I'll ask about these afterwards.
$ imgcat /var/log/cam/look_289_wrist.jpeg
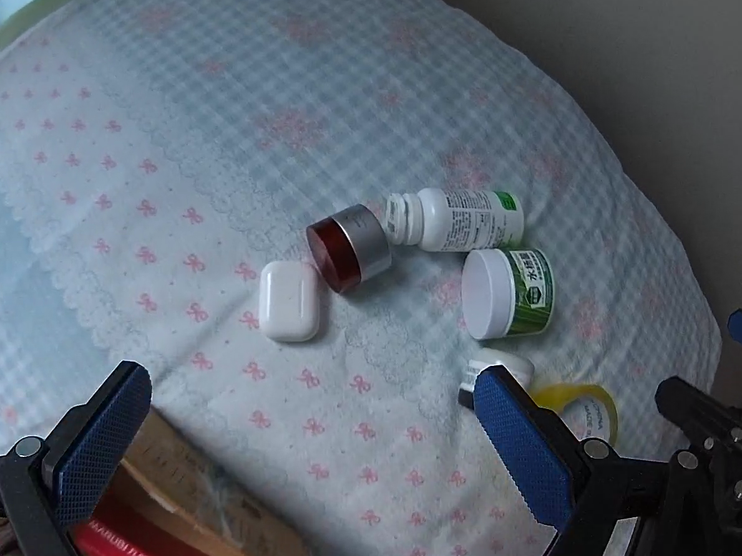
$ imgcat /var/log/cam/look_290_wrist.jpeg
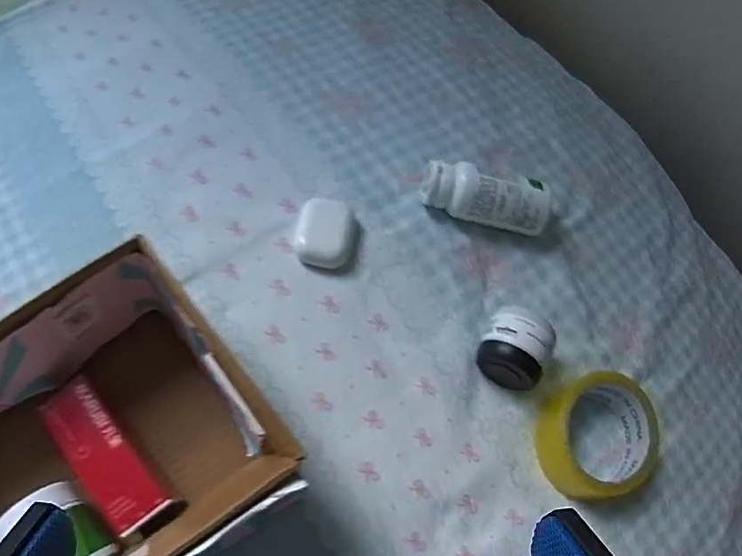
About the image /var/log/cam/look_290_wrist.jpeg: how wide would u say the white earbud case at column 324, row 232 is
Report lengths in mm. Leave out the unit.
50
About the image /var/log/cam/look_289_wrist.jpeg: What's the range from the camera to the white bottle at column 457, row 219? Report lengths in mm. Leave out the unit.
264
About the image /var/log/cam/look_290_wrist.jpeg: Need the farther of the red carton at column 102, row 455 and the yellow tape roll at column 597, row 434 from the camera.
yellow tape roll
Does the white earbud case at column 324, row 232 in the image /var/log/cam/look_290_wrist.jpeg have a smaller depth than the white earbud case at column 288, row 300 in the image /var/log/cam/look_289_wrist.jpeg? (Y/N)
N
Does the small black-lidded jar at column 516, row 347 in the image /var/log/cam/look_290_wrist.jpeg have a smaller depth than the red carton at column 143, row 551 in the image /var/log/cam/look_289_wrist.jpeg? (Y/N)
N
